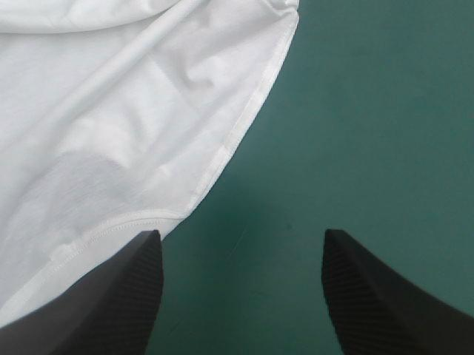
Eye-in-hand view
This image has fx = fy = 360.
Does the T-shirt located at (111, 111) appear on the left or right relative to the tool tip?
Left.
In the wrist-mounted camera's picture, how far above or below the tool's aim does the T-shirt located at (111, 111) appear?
Up: 10 millimetres.
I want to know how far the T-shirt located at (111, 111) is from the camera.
About 276 millimetres.
